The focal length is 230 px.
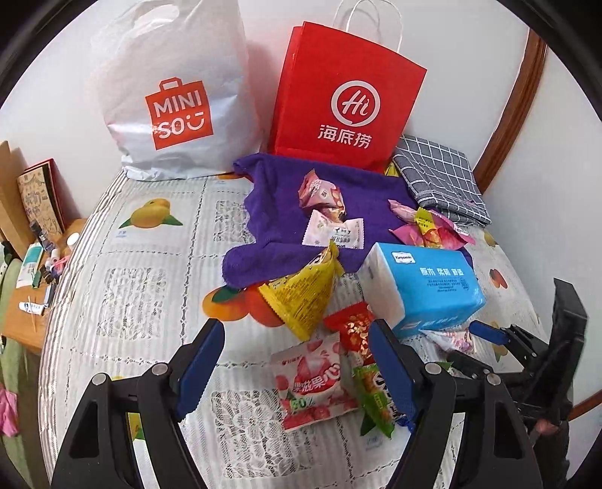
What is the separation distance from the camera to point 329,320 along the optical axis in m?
0.214

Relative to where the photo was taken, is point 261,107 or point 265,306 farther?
point 261,107

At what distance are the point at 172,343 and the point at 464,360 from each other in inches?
10.60

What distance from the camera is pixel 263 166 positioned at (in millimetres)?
328

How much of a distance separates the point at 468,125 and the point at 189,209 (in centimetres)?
74.4

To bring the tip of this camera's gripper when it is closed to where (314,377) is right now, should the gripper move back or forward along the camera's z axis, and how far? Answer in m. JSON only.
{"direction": "forward", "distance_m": 0.033}

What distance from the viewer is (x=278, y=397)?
0.544ft

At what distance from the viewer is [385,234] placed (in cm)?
33.2

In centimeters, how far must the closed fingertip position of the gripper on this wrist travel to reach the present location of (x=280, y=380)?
6.4

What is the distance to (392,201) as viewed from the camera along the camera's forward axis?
36.8 cm

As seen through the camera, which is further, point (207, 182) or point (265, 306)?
point (207, 182)

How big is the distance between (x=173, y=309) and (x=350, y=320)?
0.549ft

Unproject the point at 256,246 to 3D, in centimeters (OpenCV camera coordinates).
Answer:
(-3.9, -1.4, 21.9)

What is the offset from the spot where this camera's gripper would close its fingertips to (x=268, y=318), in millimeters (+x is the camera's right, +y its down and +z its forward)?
(-27, 19, 83)

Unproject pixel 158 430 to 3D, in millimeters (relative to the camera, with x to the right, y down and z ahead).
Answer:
(-38, 47, 42)

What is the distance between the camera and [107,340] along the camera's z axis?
0.151 metres

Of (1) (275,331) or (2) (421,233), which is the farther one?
(2) (421,233)

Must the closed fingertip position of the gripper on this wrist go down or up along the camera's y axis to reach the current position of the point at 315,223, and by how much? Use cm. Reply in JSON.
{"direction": "up", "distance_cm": 7.6}

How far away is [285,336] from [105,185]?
1.826ft

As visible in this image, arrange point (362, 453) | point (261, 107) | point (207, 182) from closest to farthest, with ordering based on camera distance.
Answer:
point (362, 453) → point (207, 182) → point (261, 107)

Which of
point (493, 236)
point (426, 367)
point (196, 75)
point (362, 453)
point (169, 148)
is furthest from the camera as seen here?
point (493, 236)

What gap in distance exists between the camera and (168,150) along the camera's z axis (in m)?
0.270

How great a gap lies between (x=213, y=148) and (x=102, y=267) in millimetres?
223

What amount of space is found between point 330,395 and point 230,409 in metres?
0.080

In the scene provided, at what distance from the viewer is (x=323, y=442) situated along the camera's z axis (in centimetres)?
14.4

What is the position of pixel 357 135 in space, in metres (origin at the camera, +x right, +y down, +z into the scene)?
(0.105, -0.218, 0.349)

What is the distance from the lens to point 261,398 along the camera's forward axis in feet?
0.531
